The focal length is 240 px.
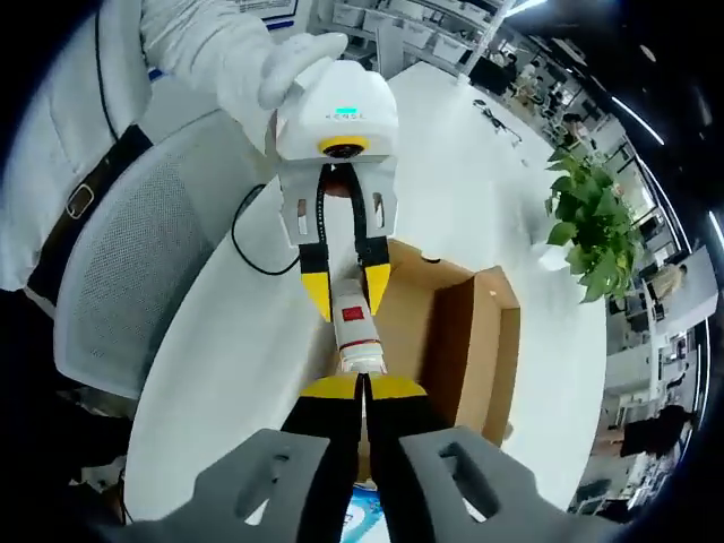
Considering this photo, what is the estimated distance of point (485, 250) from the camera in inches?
18.27

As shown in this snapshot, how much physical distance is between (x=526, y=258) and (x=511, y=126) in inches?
37.68

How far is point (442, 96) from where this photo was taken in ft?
2.62

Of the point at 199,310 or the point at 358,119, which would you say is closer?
the point at 358,119

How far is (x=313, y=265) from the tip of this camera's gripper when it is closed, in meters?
0.09

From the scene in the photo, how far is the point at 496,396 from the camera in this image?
1.045 feet

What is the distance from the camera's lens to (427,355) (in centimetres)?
33.6

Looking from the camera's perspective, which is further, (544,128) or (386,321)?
(544,128)

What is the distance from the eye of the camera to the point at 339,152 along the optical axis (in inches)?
4.60

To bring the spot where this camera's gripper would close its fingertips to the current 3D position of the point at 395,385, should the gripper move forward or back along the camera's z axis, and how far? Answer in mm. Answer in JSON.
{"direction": "back", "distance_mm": 32}

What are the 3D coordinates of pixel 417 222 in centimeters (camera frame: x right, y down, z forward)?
(10.4, -8.6, 44.0)

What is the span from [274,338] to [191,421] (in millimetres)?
184

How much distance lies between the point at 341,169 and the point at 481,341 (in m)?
0.29

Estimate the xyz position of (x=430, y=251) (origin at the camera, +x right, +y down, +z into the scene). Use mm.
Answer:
(121, -29, 420)

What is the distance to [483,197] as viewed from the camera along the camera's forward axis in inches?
21.28

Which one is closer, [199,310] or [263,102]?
[263,102]

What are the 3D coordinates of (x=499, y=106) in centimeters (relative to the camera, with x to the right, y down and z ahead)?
(85.5, -101.0, 106.2)

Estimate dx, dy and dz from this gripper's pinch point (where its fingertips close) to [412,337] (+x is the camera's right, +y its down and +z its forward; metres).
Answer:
(0.062, 0.050, 0.215)

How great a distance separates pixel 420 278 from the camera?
0.35 meters

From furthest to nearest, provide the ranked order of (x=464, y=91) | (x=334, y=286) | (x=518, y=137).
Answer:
(x=464, y=91) → (x=518, y=137) → (x=334, y=286)

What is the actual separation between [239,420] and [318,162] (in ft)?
1.04

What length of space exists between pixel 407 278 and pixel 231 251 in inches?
10.89

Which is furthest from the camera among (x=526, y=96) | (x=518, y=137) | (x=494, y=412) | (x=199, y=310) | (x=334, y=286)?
(x=526, y=96)

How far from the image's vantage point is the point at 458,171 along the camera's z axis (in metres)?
0.56

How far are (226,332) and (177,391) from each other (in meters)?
0.13

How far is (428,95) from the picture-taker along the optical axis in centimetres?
75.4

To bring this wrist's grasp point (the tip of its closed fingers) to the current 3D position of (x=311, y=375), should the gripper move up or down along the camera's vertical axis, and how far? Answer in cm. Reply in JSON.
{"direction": "down", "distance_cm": 8.8}
